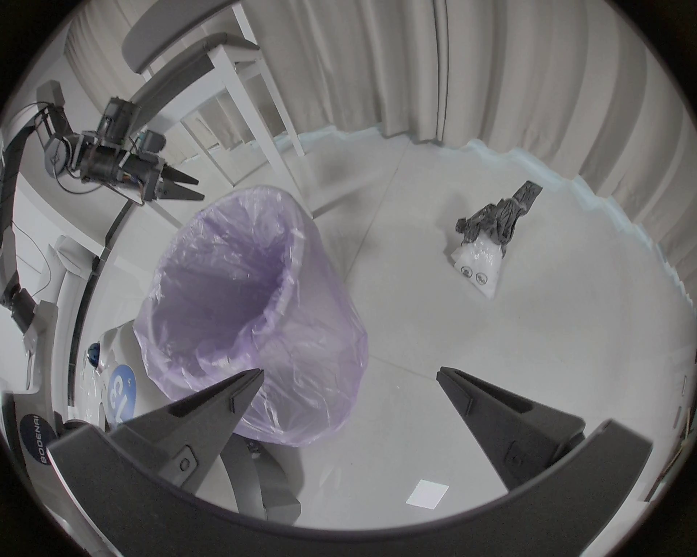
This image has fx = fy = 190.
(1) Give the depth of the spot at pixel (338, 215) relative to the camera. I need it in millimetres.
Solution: 470 mm.
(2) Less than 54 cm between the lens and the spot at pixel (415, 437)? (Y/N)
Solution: Y.
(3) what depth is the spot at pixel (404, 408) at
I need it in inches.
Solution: 11 in.
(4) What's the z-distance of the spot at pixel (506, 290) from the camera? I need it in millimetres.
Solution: 302 mm.
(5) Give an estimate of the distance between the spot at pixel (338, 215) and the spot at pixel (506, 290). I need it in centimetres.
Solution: 42 cm.
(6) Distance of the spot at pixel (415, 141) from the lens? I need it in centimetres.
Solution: 55 cm.
